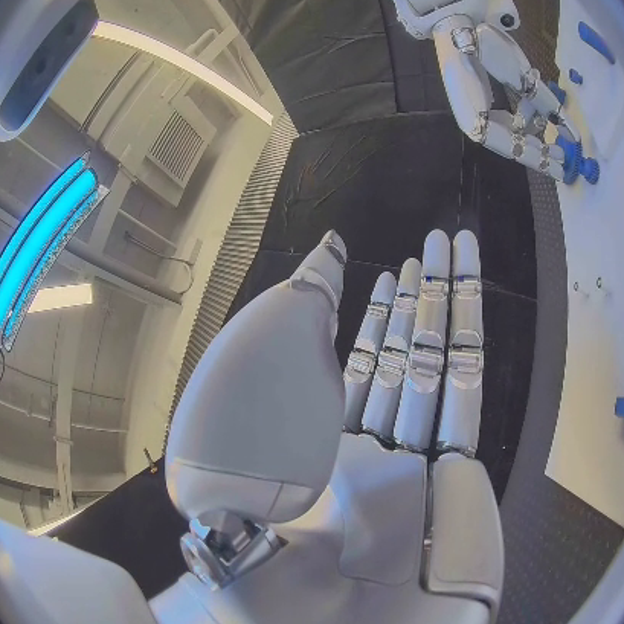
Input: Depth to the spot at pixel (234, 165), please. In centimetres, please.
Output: That's 171.6 centimetres.
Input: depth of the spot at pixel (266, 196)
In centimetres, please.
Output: Depth: 132.5 centimetres.
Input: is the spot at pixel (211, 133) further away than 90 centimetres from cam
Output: yes
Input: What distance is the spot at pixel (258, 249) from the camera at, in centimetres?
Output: It's 118.8 centimetres away.
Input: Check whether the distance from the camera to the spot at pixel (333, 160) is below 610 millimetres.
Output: no
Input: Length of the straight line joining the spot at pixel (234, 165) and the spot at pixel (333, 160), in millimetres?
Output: I'd say 1183 millimetres.
